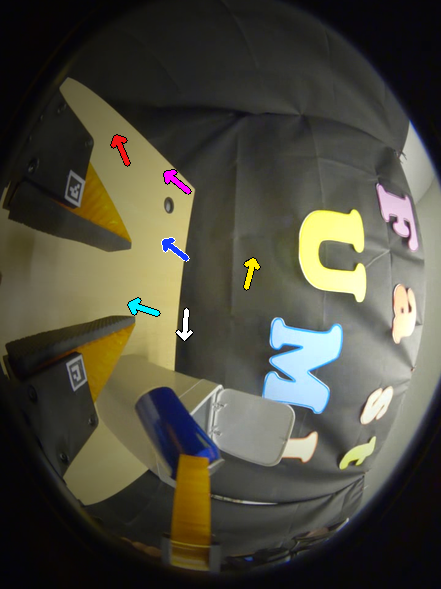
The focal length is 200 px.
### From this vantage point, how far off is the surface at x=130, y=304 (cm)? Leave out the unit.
53.4

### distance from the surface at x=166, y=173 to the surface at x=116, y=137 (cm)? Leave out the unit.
27.7

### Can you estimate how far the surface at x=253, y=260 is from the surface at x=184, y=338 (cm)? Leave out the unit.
46.8

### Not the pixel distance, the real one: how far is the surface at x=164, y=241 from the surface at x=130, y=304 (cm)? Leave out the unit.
26.9

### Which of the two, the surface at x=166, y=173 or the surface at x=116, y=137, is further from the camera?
surface at x=166, y=173

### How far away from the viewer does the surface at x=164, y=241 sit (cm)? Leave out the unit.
65.9

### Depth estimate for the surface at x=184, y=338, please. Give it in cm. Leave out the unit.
83.8

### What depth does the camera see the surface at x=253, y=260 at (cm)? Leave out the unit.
71.7

